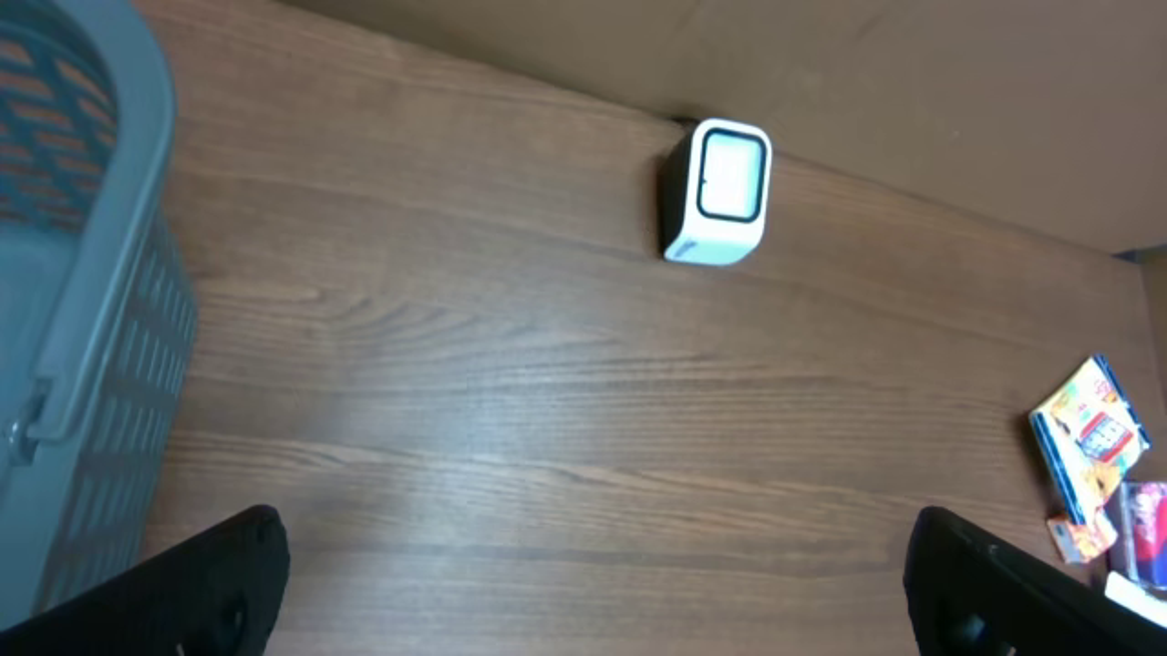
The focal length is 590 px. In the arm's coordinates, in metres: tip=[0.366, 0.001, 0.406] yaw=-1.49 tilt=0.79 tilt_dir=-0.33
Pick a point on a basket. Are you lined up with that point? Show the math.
Basket: at (95, 283)
Going straight down, the gripper lands at: (387, 490)
Offset right in the image ≈ -0.119 m
Offset up in the image ≈ 0.071 m
Image right, in the arm's axes = (cos(yaw), sin(yaw)) = (cos(-1.49), sin(-1.49)) = (0.081, -0.997)
Image up, in the arm's axes = (-sin(yaw), cos(yaw)) = (0.997, 0.081)
Move = offset right · image right + offset up · image up = -0.119 · (0.081, -0.997) + 0.071 · (0.997, 0.081) = (0.061, 0.124) m
Goal = tip + move = (0.366, 0.001) + (0.061, 0.124) = (0.427, 0.125) m
Length of the move = √(0.061² + 0.124²) = 0.138 m
Lined up (within 0.02 m)? 0.138 ≥ 0.02, so no
